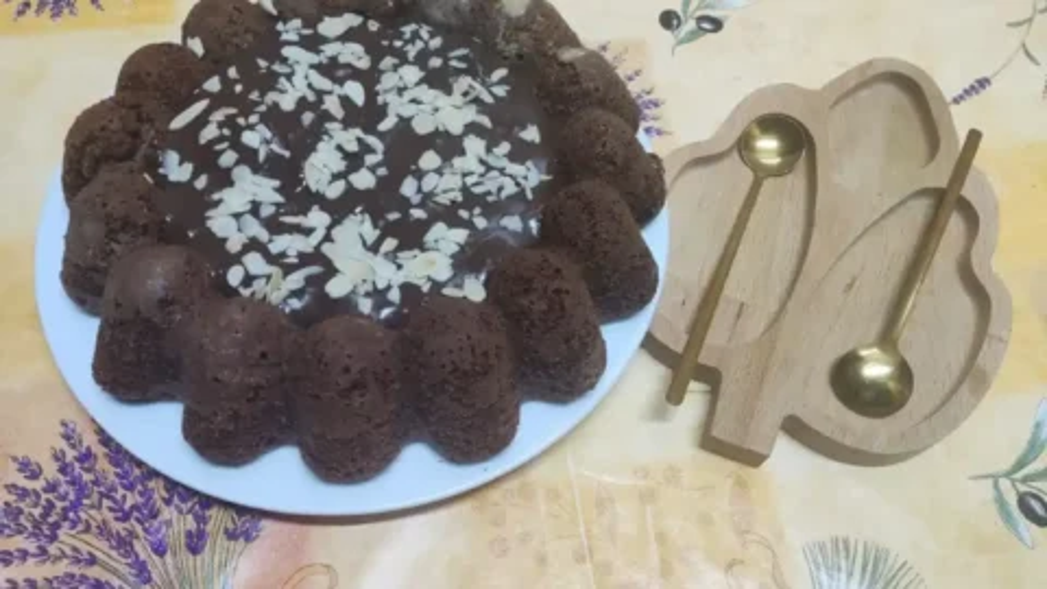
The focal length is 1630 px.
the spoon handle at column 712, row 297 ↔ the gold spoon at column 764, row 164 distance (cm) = 10
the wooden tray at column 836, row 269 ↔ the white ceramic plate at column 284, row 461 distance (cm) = 28
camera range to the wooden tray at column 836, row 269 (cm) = 78
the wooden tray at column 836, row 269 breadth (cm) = 16
